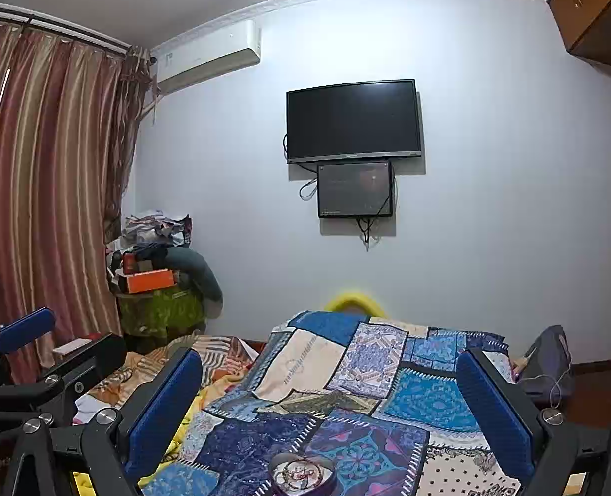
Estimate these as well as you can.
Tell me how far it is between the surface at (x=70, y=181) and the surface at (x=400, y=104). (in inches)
~79.1 in.
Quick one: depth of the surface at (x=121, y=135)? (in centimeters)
~189.5 cm.
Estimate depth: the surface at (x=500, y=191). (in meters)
~1.339 m.
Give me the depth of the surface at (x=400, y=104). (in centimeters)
~140.7 cm.
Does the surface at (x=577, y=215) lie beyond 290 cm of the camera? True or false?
False.
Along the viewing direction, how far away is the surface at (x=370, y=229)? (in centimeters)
~159.8 cm.
